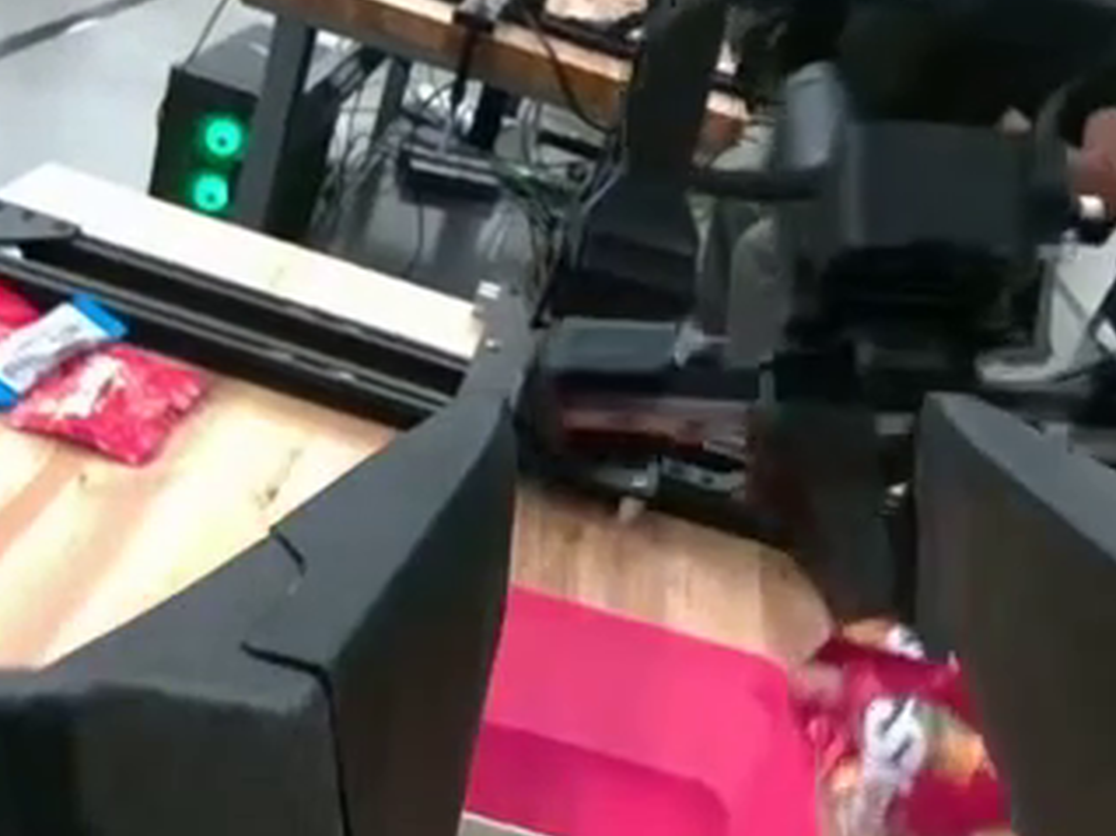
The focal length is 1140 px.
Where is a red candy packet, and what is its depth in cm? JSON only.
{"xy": [110, 404], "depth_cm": 59.0}
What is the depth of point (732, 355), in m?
0.30
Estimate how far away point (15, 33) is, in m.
3.32
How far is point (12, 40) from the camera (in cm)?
327.0
